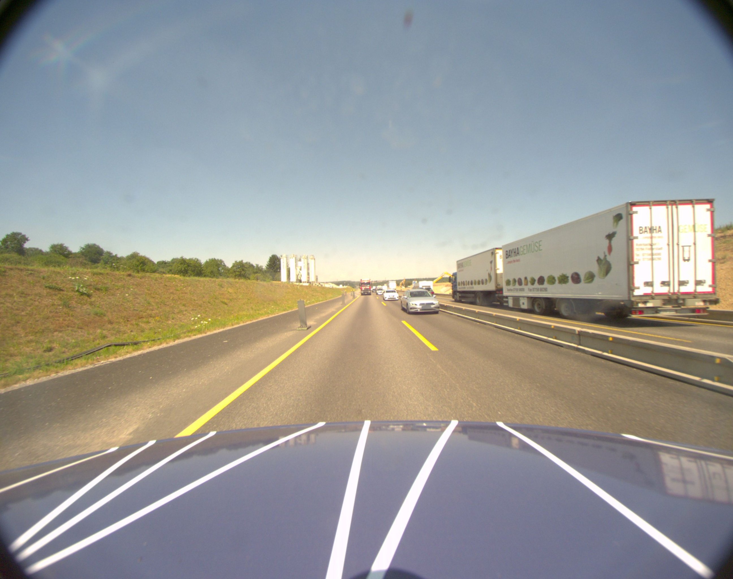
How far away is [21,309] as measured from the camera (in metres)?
8.77

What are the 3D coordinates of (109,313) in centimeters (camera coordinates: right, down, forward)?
(-1129, 91, 1125)

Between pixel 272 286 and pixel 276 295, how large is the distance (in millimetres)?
3934

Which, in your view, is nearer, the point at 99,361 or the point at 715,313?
the point at 99,361

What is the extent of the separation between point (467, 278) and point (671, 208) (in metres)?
14.5

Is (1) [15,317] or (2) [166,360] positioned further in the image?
(1) [15,317]

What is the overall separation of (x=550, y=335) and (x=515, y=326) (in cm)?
165

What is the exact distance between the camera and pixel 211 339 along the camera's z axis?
9.77 meters

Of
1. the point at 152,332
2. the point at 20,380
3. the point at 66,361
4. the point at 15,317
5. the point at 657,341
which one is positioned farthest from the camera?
the point at 152,332

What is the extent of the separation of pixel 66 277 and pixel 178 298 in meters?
4.90

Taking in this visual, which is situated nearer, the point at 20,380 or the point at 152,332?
the point at 20,380

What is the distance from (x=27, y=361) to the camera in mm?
7182

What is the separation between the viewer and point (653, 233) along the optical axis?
24.4 ft

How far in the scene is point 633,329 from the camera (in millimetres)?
8836

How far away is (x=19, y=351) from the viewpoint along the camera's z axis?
737cm

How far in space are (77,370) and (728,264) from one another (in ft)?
58.8

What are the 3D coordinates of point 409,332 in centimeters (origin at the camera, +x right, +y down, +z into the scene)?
(152, 150, 951)

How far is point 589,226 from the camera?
9.58 metres

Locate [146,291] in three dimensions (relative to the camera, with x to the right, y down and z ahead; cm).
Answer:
(-1259, -8, 1461)

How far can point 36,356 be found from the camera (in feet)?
24.8

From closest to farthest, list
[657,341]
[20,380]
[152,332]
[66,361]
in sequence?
[20,380] → [657,341] → [66,361] → [152,332]

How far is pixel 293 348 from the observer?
767 centimetres

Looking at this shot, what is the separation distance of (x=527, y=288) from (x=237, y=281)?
25.9 metres
